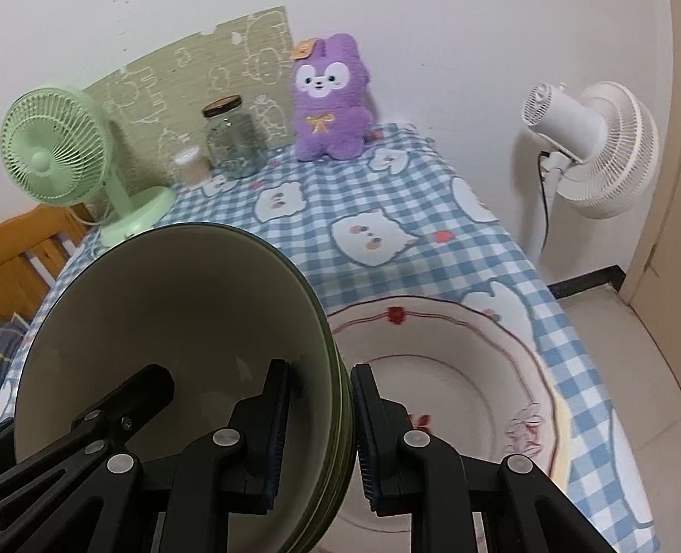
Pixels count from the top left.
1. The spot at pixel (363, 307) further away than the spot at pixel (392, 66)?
no
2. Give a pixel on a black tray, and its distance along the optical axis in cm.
No black tray in view, so I can't say.
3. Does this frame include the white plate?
yes
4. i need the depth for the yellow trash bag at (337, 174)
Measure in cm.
This image doesn't seem to have a yellow trash bag in it.
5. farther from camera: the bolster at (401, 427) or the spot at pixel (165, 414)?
I'd need a view that shows the bolster, and this one doesn't.
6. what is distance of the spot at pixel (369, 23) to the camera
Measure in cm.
~49.1 cm
